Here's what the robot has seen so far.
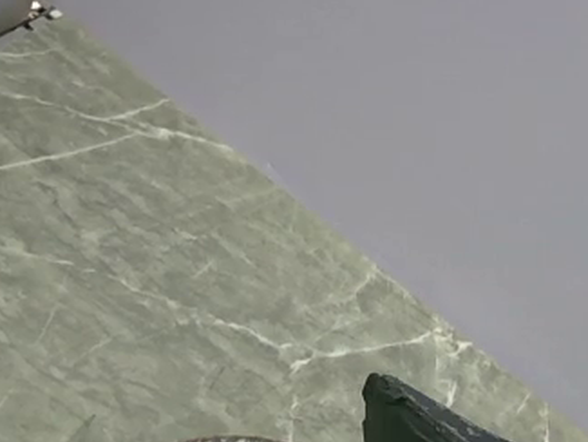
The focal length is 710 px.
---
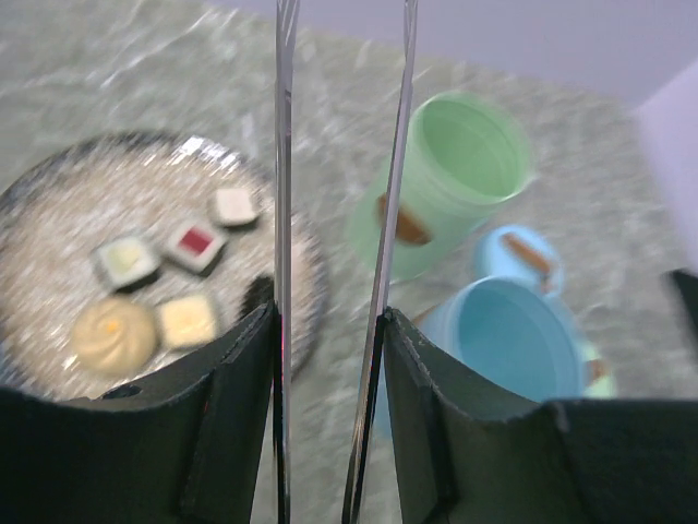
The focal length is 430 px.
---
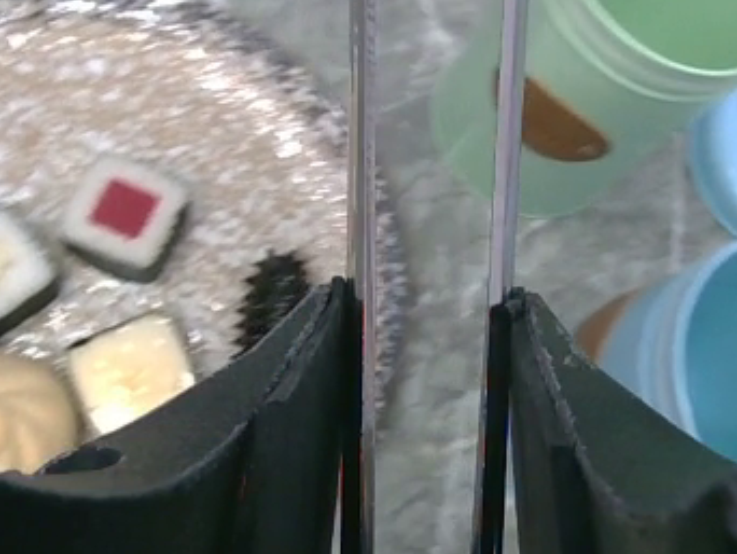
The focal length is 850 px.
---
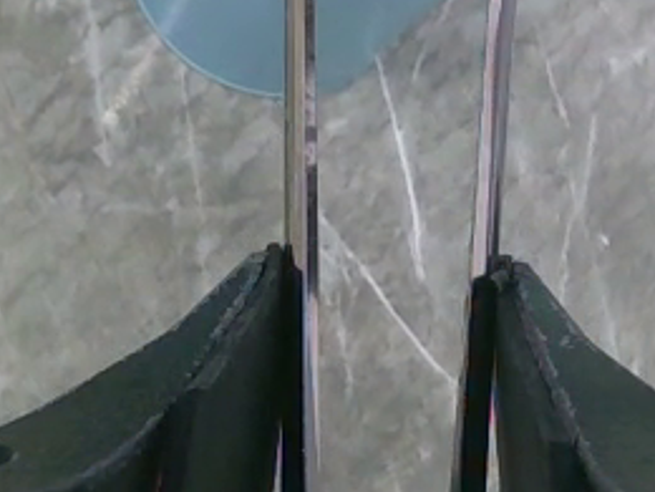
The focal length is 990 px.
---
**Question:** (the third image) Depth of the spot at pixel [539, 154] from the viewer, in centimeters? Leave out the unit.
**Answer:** 36.5

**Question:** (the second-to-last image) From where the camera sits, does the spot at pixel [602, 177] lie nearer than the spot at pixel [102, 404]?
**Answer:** No.

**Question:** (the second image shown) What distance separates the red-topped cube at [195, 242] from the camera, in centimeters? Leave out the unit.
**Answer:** 35.8

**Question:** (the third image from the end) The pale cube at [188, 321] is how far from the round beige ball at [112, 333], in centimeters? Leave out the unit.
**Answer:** 5.3

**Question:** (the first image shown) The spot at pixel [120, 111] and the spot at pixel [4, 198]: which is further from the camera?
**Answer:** spot at pixel [120, 111]

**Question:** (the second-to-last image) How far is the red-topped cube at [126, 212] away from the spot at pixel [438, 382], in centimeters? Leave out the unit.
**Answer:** 15.6

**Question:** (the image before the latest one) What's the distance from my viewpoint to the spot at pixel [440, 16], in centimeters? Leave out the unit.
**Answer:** 44.7

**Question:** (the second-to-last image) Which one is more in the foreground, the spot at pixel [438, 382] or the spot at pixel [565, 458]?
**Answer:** spot at pixel [565, 458]

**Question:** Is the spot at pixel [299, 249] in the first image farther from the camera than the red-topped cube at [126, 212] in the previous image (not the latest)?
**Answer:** Yes.

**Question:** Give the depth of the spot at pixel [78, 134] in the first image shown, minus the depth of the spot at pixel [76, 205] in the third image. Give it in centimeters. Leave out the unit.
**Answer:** 17.8

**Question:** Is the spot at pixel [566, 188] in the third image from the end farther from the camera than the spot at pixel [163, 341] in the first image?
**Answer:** Yes.

